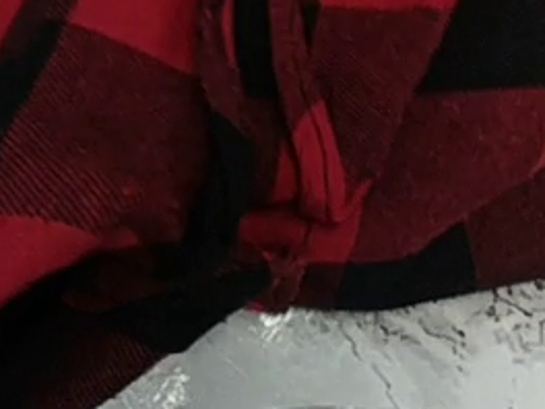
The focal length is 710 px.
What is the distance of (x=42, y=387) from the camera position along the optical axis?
125mm

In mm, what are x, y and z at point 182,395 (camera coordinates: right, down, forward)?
(-23, 50, 181)

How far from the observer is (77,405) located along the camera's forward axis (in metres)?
0.126

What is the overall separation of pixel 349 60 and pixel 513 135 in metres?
0.041

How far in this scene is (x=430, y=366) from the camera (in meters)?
0.186

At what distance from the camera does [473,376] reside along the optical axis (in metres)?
0.187

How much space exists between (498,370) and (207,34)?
4.75 inches

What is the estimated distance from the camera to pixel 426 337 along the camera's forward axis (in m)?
0.188

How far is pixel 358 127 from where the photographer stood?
15.0 cm

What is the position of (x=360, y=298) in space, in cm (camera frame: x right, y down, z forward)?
(2.2, 2.4, 18.0)

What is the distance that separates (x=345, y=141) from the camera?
0.151m

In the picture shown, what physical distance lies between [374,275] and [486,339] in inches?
1.58

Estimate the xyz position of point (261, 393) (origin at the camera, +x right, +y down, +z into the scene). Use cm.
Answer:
(-0.2, 4.9, 18.2)

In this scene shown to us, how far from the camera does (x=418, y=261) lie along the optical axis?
0.181 meters

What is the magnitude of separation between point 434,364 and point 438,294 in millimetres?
19

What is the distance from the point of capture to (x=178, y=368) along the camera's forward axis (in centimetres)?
18.2

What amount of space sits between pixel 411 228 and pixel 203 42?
64 mm
